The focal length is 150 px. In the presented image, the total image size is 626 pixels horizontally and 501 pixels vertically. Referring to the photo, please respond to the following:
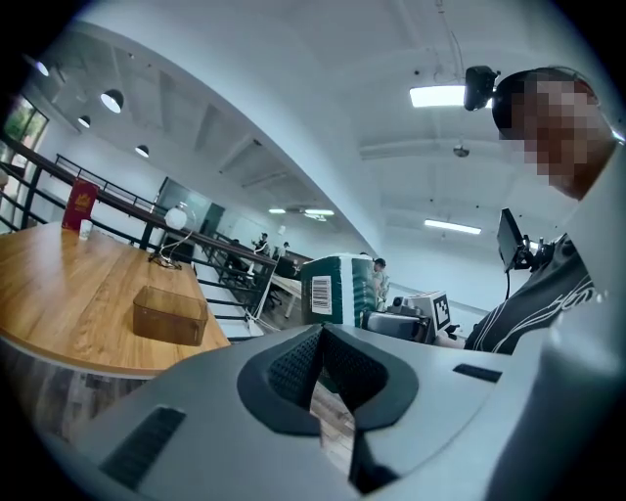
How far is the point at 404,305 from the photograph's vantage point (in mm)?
234

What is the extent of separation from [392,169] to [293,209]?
3.984m

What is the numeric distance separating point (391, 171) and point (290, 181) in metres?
3.128

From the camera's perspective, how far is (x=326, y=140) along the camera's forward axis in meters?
1.991

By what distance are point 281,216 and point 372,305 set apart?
7.201m

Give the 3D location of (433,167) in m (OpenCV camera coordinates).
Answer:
(2.233, -1.605, 2.199)

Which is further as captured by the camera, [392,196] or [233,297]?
[392,196]

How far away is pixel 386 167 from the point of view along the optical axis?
9.053ft

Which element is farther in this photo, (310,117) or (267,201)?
(267,201)

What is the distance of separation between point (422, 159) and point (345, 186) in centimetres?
158.8

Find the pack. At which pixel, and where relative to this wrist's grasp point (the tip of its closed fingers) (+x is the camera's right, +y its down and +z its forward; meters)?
(336, 289), offset (0.013, -0.012, 0.047)

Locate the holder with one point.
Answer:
(169,314)

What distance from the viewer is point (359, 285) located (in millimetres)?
170

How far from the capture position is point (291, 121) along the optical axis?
4.901 ft

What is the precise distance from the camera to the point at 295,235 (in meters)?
6.290

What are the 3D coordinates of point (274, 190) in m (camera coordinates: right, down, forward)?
(-1.735, -2.414, 5.521)

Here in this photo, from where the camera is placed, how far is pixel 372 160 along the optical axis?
108.27 inches

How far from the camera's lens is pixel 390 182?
310.5 centimetres
